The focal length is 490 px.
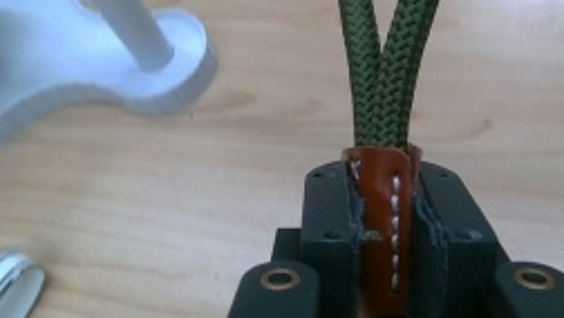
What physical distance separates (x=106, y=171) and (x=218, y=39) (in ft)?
0.305

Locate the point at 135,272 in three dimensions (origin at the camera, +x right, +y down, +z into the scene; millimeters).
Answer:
(-64, 50, 223)

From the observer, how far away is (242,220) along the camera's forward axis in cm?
22.2

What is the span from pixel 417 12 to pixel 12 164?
25.0 cm

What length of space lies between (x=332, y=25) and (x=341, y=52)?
0.020 metres

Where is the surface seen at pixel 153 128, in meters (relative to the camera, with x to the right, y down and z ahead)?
(-0.065, -0.015, 0.260)

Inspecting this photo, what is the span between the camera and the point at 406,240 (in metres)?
0.089

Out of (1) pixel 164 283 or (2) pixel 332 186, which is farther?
(1) pixel 164 283

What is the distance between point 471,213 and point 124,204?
194 mm

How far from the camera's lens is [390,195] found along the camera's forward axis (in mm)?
90

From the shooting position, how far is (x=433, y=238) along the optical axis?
7.8 cm

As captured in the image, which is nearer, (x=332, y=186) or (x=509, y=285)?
(x=509, y=285)

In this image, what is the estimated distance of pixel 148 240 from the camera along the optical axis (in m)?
0.229

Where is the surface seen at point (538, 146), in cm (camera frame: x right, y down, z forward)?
(11.2, -0.6, 20.1)

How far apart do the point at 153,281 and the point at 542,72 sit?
202 millimetres

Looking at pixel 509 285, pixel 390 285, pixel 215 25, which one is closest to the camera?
pixel 509 285

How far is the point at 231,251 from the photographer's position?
216 millimetres

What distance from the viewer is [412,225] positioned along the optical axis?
8.8 cm

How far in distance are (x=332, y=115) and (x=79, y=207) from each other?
13.0 cm

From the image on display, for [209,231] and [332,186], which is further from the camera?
[209,231]

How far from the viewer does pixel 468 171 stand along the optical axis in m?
0.204

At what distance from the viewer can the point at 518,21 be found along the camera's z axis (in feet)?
0.771

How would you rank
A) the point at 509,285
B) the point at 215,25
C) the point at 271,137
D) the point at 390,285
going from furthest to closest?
the point at 215,25
the point at 271,137
the point at 390,285
the point at 509,285
